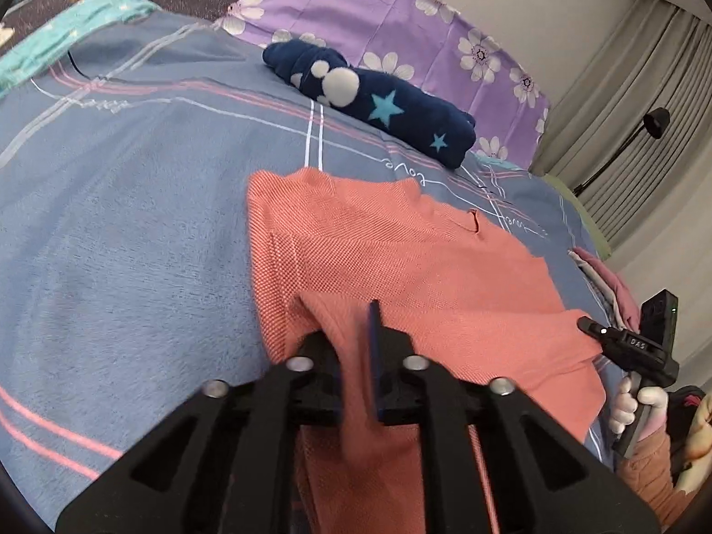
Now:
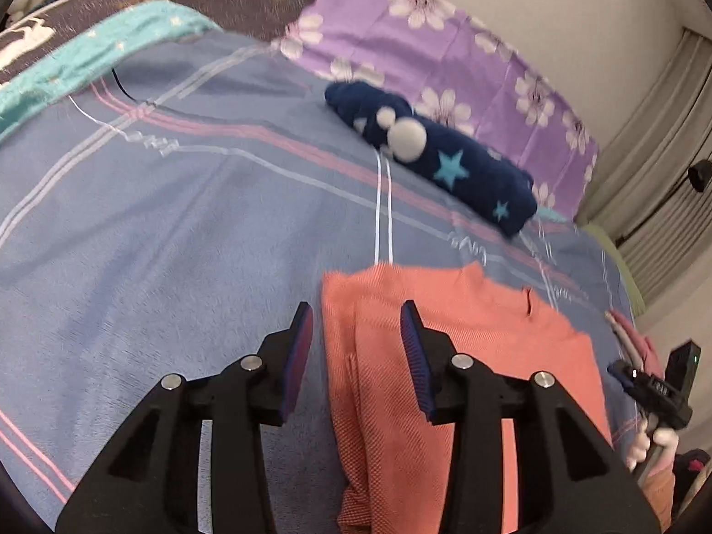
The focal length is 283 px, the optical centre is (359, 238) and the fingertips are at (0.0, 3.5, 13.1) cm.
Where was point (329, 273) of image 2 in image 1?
[256, 173]
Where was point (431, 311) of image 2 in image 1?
[362, 209]
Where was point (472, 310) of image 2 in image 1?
[409, 215]
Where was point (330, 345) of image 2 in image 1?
[253, 229]
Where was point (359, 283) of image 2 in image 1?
[284, 180]
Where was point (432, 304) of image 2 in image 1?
[363, 205]
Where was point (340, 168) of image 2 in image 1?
[274, 107]
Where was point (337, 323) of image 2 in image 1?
[261, 211]
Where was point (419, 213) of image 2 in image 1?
[352, 141]
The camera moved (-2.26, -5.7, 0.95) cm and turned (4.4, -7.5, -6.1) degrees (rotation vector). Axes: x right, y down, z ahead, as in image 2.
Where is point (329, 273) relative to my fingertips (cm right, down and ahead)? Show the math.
Same point in image 1: (256, 173)
Lens distortion: small
With the camera's turn undone = (256, 173) rotated by (-4.4, 7.5, 6.1) degrees = (303, 189)
Shift in y = 189 - 273 = -84 px
Pixels from centre = 189 - 238 = -49 px
Depth = (focal length * move down - pixels from centre * move ahead) / shift = (283 * (-5.7) - (-49) * 0.95) / (-84) = (-1613.1 - (-46.55)) / (-84) = -1566.55 / (-84) = 18.6 cm
Right of the camera = (x - centre x) * depth / focal length = (329 - 359) * 18.6 / 283 = -2.0 cm
Down from the camera = (y - centre y) * depth / focal length = (273 - 238) * 18.6 / 283 = 2.3 cm
From the fingertips = (right, down, depth) - fingertips = (-2.0, 2.3, 18.6) - (0.0, 3.5, 13.1) = (-2.0, -1.2, 5.5) cm
Between the fingers? no
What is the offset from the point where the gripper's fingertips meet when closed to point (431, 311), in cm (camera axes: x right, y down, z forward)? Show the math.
Same point in image 1: (362, 209)
Lens distortion: small
With the camera's turn undone = (362, 209) rotated by (-4.4, 7.5, 6.1) degrees = (401, 233)
Shift in y = 233 - 311 = -78 px
Pixels from centre = 233 - 238 = -5 px
Depth = (focal length * move down - pixels from centre * move ahead) / shift = (283 * (-5.7) - (-5) * 0.95) / (-78) = (-1613.1 - (-4.75)) / (-78) = -1608.35 / (-78) = 20.6 cm
Right of the camera ≈ 5.5 cm
Down from the camera ≈ 5.6 cm
From the fingertips = (right, down, depth) - fingertips = (5.5, 5.6, 20.6) - (0.0, 3.5, 13.1) = (5.5, 2.1, 7.5) cm
Between the fingers? no
